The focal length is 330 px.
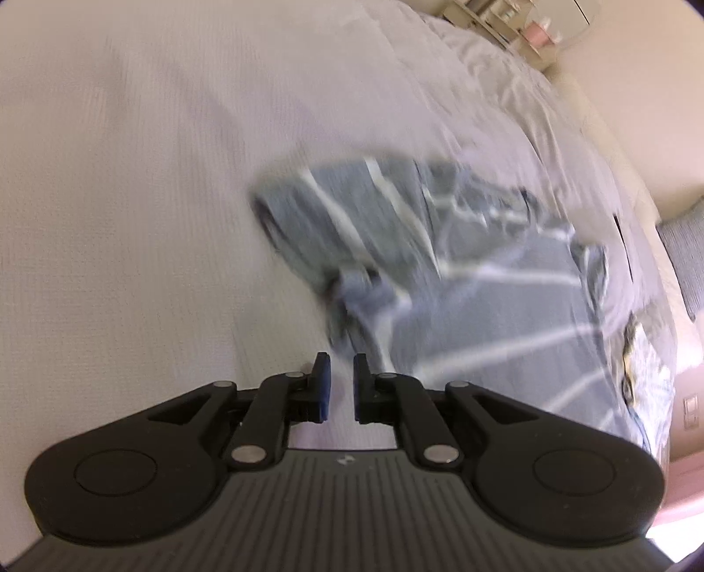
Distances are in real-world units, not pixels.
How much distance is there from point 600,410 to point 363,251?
44.1 centimetres

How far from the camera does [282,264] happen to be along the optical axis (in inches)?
7.76

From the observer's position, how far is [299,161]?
23.7cm

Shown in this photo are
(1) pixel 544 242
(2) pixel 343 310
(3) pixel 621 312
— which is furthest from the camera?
(3) pixel 621 312

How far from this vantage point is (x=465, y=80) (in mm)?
571

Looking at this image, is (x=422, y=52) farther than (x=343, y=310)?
Yes

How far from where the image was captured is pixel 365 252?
230 millimetres

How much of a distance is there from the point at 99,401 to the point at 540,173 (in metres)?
0.715

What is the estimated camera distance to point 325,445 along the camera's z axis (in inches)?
6.20

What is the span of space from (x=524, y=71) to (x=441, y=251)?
1078 mm

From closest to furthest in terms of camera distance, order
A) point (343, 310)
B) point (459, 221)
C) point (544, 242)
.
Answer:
point (343, 310) < point (459, 221) < point (544, 242)

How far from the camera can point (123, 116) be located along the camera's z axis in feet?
0.532

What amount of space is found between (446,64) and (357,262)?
0.598 metres

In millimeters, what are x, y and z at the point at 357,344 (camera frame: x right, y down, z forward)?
(5, 36, 202)

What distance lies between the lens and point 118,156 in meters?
0.155

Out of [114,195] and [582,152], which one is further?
[582,152]

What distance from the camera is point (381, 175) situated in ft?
0.907

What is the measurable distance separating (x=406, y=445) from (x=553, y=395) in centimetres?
33.2

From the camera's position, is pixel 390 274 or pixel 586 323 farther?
pixel 586 323

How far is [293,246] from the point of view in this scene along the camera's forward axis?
205 millimetres

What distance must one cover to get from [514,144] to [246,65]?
0.500 meters

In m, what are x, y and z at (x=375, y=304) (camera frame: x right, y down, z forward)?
(0.017, 0.012, 0.217)

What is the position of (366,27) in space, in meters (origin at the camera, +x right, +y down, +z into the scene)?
(0.029, -0.460, 0.450)
